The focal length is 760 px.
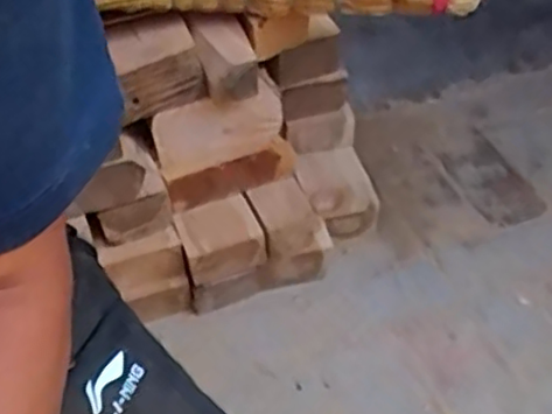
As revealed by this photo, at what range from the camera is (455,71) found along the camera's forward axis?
60.94 inches

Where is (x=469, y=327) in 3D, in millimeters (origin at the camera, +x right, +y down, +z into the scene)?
(280, 176, 1118)

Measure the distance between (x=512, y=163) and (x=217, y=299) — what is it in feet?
1.898

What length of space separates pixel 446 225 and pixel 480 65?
44.8 cm

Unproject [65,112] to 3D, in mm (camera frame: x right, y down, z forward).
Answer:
(-82, -37, 291)

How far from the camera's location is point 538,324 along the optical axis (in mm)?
1125

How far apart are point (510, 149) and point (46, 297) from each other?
3.816 ft

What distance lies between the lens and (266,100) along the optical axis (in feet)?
3.359

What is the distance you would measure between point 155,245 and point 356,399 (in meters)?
0.342

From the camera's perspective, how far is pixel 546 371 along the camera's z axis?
1.075 meters

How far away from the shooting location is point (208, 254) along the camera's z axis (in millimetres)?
1028

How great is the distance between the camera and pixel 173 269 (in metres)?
1.040

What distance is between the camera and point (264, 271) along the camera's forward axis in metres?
1.096

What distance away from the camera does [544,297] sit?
1150 mm

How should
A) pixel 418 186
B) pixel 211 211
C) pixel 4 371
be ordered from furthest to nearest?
pixel 418 186, pixel 211 211, pixel 4 371

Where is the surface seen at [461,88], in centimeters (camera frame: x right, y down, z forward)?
(34.9, -22.4, 147.7)

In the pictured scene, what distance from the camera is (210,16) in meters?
0.989

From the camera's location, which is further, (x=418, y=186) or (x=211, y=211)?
(x=418, y=186)

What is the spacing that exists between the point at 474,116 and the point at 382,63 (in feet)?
0.913

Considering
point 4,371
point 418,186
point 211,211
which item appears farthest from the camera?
point 418,186

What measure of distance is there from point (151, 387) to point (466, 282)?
793mm
